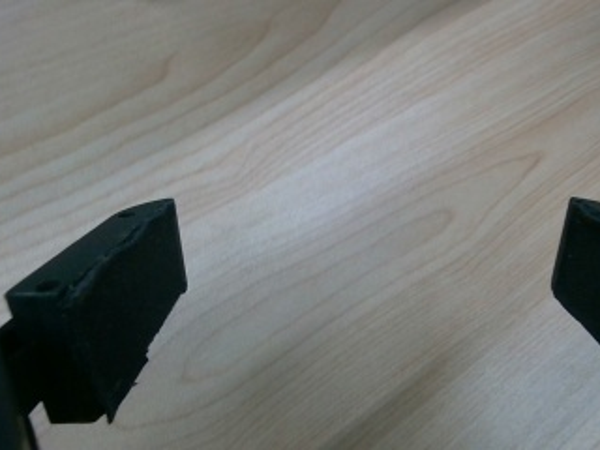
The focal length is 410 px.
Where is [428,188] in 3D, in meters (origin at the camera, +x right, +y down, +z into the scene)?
(0.050, -0.014, 0.153)

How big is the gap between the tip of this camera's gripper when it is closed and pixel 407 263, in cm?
3.6

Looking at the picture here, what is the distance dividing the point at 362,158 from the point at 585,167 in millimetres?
92

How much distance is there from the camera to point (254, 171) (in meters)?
0.159

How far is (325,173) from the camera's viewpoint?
158 mm

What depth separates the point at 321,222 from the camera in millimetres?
149

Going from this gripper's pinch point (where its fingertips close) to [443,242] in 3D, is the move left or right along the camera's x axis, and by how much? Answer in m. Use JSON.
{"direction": "right", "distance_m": 0.031}

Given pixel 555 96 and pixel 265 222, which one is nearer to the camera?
pixel 265 222

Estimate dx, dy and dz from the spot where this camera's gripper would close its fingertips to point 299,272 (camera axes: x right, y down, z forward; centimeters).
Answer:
(-2.1, 1.4, 3.0)

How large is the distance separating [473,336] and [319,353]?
50 mm

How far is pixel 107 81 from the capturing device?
183mm

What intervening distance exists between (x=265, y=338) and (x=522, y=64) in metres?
0.170

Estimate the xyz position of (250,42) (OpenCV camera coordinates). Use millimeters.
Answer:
(-23, -86, 194)

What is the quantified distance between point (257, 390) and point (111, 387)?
6.4 centimetres

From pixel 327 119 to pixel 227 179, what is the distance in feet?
0.159

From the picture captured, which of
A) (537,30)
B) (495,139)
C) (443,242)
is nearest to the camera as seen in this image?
(443,242)

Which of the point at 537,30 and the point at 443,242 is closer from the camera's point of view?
the point at 443,242

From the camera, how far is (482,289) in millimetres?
134

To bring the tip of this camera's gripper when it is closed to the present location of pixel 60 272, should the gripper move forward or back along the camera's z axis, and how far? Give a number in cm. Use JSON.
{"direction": "back", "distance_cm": 4.5}

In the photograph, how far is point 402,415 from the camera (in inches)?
4.65

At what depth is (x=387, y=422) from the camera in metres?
0.117

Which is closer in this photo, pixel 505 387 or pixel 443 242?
pixel 505 387

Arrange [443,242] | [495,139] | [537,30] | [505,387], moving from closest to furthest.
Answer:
[505,387] → [443,242] → [495,139] → [537,30]

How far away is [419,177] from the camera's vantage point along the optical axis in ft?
0.510

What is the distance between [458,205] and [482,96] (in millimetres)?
59

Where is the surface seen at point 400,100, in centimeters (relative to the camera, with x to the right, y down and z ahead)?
(4.4, -5.4, 17.4)

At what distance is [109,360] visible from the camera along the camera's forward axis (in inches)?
2.66
